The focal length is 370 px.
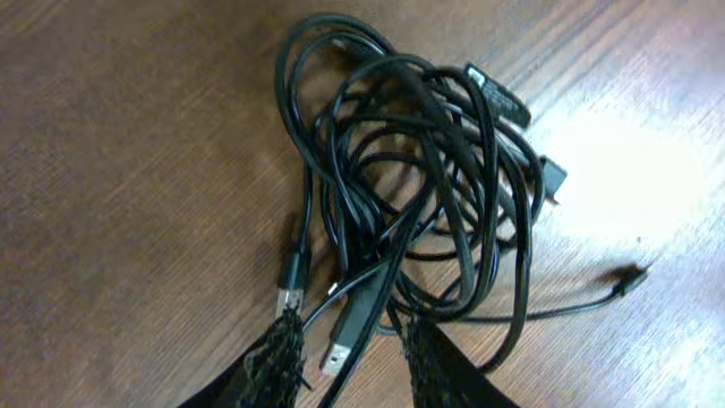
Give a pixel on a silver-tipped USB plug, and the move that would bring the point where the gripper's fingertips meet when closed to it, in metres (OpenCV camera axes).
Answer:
(338, 347), offset (-0.010, 0.027, 0.062)

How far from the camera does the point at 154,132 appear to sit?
0.150 metres

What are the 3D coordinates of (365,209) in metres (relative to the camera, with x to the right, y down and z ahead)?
(0.001, 0.002, 0.159)

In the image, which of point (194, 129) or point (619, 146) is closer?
point (194, 129)

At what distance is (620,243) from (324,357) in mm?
171

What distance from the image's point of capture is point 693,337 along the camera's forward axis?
21.8 cm

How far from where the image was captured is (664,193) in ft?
0.680

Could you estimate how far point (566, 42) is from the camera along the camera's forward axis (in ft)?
0.617

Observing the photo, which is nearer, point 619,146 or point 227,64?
point 227,64

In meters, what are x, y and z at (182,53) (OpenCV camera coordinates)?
(-0.075, -0.062, 0.151)

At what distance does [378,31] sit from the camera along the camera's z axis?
167mm

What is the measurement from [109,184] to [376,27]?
0.433ft

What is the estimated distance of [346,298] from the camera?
6.72 inches

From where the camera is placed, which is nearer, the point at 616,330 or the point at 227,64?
the point at 227,64

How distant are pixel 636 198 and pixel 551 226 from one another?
56 mm

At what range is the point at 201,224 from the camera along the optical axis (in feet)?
0.511

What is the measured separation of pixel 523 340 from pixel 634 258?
0.265ft

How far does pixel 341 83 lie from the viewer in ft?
0.540
